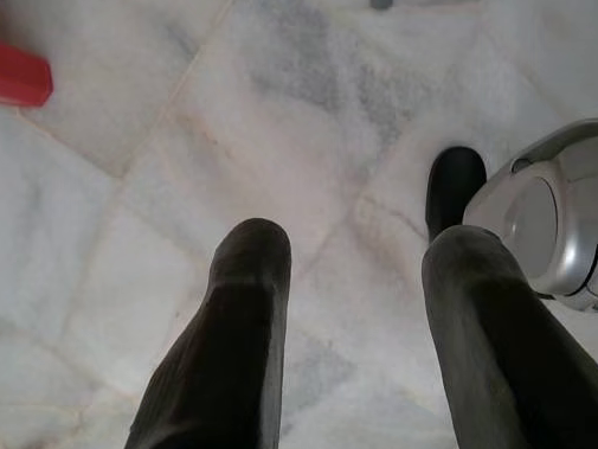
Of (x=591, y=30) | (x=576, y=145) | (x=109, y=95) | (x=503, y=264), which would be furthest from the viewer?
(x=109, y=95)

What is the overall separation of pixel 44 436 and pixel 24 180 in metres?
0.395

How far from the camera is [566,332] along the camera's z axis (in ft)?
0.227

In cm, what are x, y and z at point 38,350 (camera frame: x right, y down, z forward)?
(-38.5, 18.6, 72.3)

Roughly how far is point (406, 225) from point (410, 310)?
11.5 cm

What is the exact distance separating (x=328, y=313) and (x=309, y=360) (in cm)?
7.4

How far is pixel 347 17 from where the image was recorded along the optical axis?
0.569 meters

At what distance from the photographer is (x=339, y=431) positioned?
67.2 cm

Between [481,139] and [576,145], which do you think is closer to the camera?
[576,145]

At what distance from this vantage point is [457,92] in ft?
1.894

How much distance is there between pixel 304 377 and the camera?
2.185ft

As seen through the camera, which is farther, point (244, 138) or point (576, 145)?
point (244, 138)

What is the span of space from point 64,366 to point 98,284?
144 millimetres

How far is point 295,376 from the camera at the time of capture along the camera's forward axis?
66.8 centimetres

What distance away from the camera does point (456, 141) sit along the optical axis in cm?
58.7

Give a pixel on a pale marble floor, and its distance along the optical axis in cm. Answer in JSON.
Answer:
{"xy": [119, 257], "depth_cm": 67.7}

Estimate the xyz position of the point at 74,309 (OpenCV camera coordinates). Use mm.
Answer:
(-323, 123, 701)

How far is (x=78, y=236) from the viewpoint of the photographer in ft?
2.232
